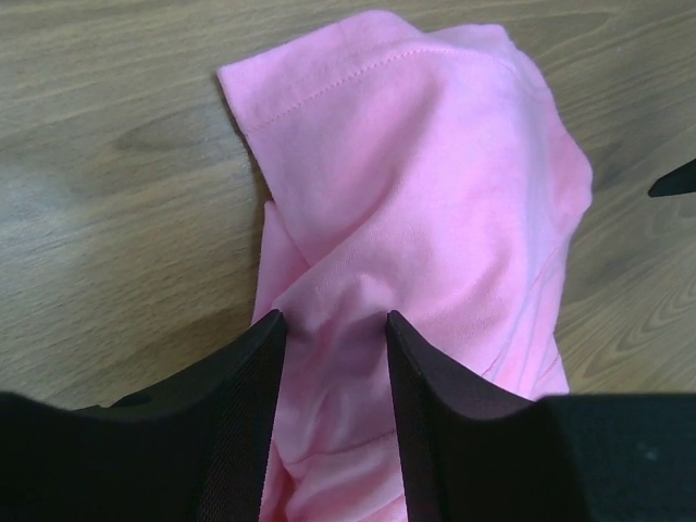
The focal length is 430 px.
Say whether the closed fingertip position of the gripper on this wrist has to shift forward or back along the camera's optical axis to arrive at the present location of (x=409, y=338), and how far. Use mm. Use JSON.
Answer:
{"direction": "back", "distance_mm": 36}

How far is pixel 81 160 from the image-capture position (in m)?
0.13

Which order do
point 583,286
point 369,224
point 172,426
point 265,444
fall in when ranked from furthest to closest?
point 583,286, point 369,224, point 265,444, point 172,426

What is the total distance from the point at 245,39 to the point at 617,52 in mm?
217

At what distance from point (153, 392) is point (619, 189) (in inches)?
11.26

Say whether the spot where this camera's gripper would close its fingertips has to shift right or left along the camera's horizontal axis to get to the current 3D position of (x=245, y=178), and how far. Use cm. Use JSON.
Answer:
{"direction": "left", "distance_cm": 3.4}

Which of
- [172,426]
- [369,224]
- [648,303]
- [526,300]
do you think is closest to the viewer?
[172,426]

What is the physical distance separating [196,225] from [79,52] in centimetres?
6.3

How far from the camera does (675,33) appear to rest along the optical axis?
266 millimetres

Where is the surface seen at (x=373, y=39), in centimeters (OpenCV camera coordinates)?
(0.8, -7.8, 14.5)

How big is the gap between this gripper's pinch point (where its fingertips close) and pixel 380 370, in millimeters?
26

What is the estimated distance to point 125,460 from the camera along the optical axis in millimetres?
50

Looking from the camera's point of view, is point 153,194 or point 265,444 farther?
point 153,194

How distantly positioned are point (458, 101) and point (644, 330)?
260 mm

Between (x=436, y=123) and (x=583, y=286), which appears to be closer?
(x=436, y=123)

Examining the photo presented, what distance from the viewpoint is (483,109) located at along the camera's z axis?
14.9cm

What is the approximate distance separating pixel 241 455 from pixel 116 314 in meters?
0.08

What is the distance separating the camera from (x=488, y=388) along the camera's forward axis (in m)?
0.08

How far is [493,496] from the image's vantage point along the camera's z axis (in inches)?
1.86

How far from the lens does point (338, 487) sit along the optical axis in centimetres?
15.1

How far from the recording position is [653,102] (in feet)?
0.88

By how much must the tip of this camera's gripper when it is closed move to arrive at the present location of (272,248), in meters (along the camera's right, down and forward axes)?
(-0.023, -0.023, 0.007)

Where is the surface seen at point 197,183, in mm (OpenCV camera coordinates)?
(-55, -30, 151)

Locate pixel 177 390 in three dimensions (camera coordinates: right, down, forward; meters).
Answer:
(-0.033, 0.023, 0.080)

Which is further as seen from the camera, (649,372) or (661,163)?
(649,372)

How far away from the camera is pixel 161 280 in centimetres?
15.1

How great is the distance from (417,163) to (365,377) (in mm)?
75
